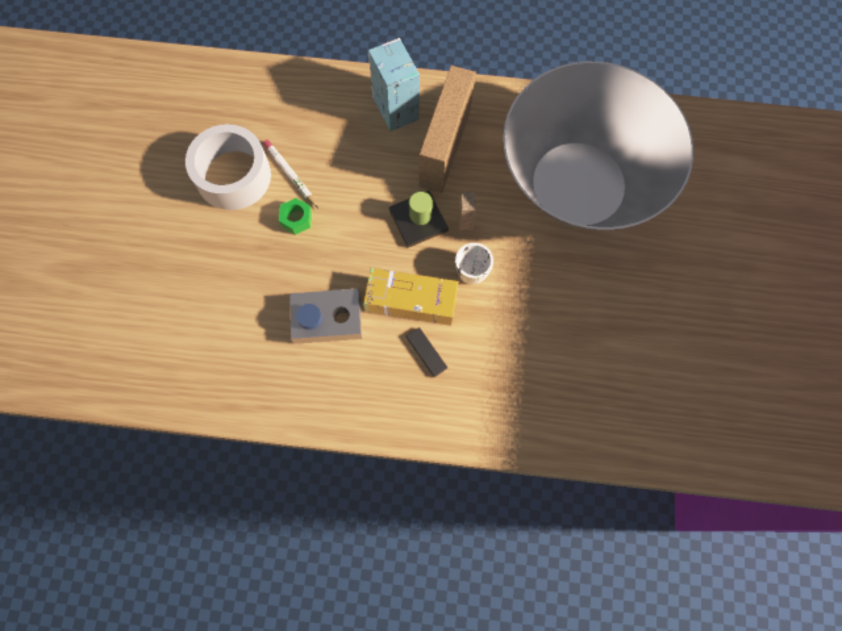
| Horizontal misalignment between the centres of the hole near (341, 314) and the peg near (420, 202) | 17.1 cm |
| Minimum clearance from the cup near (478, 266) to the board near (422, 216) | 4.3 cm |
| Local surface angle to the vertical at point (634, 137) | 26° |
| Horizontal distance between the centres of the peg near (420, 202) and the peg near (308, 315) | 19.8 cm |
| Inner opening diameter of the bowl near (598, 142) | 22.1 cm |
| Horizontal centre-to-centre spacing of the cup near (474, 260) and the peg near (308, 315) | 21.4 cm |
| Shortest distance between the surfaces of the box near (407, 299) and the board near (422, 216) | 4.7 cm |
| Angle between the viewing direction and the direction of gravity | 17° |
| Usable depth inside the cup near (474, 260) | 3.5 cm |
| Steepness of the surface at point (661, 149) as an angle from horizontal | 65° |
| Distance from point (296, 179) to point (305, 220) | 6.7 cm |
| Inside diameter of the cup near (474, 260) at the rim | 4.1 cm |
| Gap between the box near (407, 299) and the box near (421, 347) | 1.0 cm |
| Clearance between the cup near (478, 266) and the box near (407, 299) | 1.0 cm |
